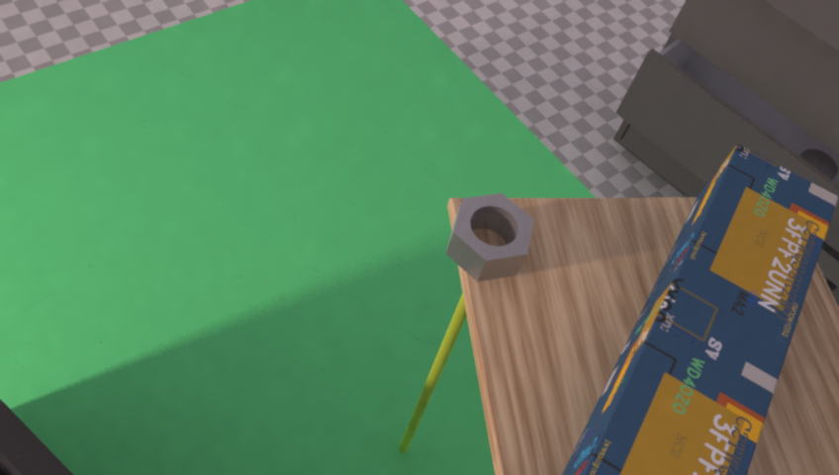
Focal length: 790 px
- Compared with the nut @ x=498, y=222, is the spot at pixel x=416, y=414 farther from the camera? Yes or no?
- Yes
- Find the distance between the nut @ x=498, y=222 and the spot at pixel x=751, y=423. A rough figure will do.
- Straight line: 13 centimeters.
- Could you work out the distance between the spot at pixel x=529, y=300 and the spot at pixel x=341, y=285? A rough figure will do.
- Approximately 33 centimeters.
